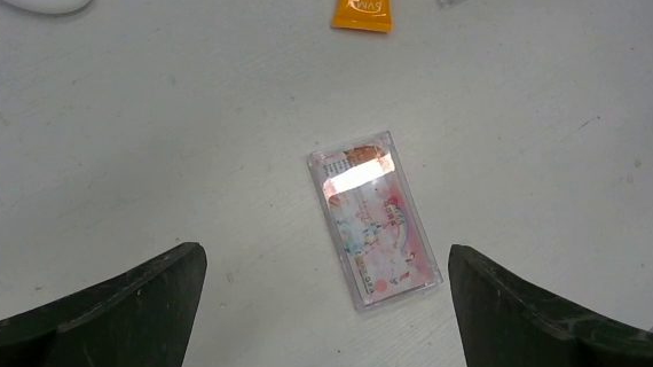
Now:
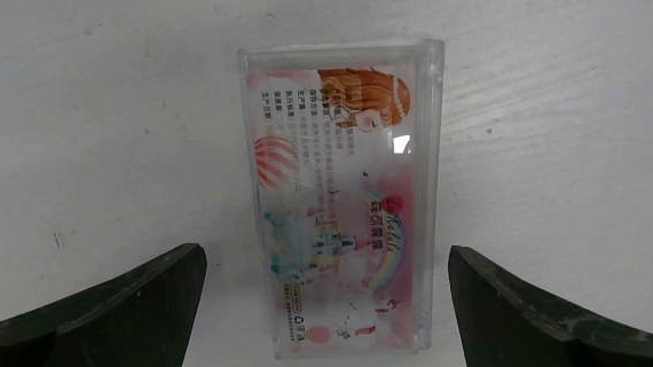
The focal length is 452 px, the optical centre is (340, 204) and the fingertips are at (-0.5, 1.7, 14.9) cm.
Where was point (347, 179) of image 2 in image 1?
[369, 194]
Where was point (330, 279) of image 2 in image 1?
[376, 248]
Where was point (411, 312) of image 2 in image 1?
[424, 257]
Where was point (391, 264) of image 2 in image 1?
[403, 231]
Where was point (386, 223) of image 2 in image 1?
[393, 210]
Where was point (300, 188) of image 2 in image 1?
[349, 204]
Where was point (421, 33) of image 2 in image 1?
[378, 130]
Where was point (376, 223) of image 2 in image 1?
[388, 211]
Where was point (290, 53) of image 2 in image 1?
[329, 148]
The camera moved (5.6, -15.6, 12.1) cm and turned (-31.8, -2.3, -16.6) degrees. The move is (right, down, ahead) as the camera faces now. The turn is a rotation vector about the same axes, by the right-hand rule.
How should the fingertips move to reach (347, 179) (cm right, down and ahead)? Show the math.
Same point in image 1: (369, 194)
Lens distortion: small
Without the rotation = (369, 194) rotated by (31.8, 2.3, 16.6) degrees = (438, -72)
Parallax in y = -72 - 179 = -251 px
Pixels from centre = -72 - 204 = -276 px
Depth = (focal length * move down - pixels from centre * move ahead) / parallax = (452 * (-15.6) - (-276) * 12.1) / (-251) = (-7051.2 - (-3339.6)) / (-251) = -3711.6 / (-251) = 14.8 cm
Right of the camera = (x - centre x) * depth / focal length = (347 - 340) * 14.8 / 452 = 0.2 cm
Down from the camera = (y - centre y) * depth / focal length = (179 - 204) * 14.8 / 452 = -0.8 cm
Offset = (right, down, depth) - fingertips = (0.2, -0.8, 14.8) - (-0.5, 1.7, 14.9) = (0.7, -2.5, -0.1) cm
Between the fingers? no
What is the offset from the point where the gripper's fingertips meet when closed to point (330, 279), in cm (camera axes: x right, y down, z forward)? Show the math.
Same point in image 1: (376, 248)
Lens distortion: small
Without the rotation = (376, 248) rotated by (31.8, 2.3, 16.6) degrees = (423, -2)
Parallax in y = -2 - 279 = -281 px
Pixels from centre = -2 - 204 = -206 px
Depth = (focal length * move down - pixels from centre * move ahead) / parallax = (452 * (-15.6) - (-206) * 12.1) / (-281) = (-7051.2 - (-2492.6)) / (-281) = -4558.6 / (-281) = 16.2 cm
Right of the camera = (x - centre x) * depth / focal length = (330 - 340) * 16.2 / 452 = -0.4 cm
Down from the camera = (y - centre y) * depth / focal length = (279 - 204) * 16.2 / 452 = 2.7 cm
Offset = (right, down, depth) - fingertips = (-0.4, 2.7, 16.2) - (-0.5, 1.7, 14.9) = (0.1, 1.0, 1.3) cm
Between the fingers? maybe
